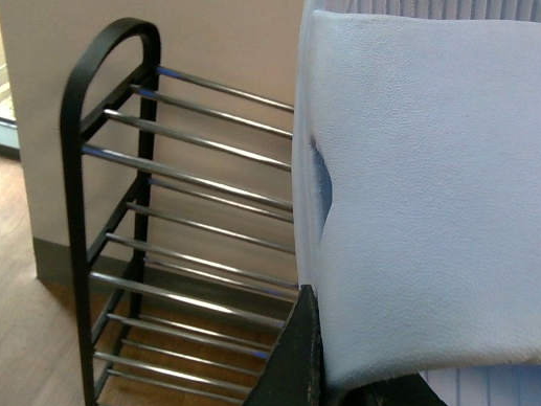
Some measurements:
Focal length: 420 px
What distance is the point at column 261, row 94 from the camera at? I need it in cm. Just the number.

47.2

Distance of the point at column 478, row 77 from the lens? I need it in cm. Just the number.

8.5

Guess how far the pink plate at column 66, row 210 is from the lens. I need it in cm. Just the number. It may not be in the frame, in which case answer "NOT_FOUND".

NOT_FOUND

Point to a pale blue slide, then give the depth in cm. It may not be in the frame, in which case answer "NOT_FOUND".

column 463, row 189, 7.1 cm

